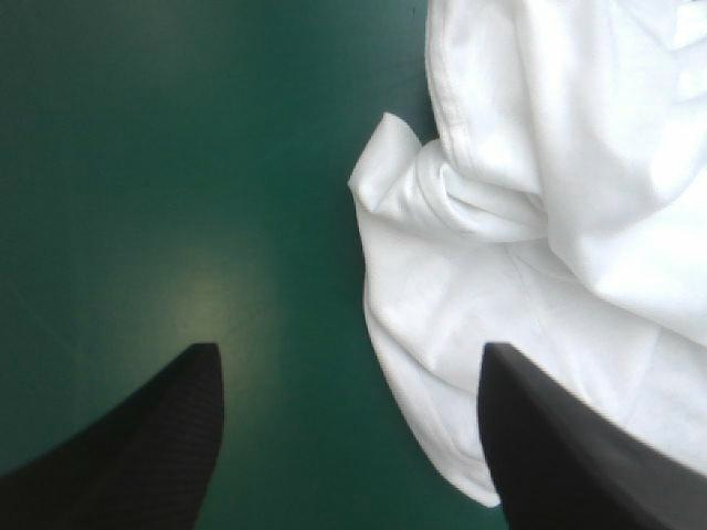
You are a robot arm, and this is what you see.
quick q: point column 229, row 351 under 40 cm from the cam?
yes
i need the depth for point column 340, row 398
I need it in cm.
The z-distance from the camera to point column 340, row 398 is 27.4 cm.
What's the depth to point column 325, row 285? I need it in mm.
Along the camera's viewing axis, point column 325, row 285 is 274 mm out.
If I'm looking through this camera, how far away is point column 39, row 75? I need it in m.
Point column 39, row 75 appears at a camera distance of 0.294 m.
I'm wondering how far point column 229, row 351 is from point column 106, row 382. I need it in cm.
The distance of point column 106, row 382 from point column 229, row 351 is about 7.0 cm.
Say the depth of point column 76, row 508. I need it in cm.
From where the picture was taken, point column 76, row 508 is about 6.2 cm away.
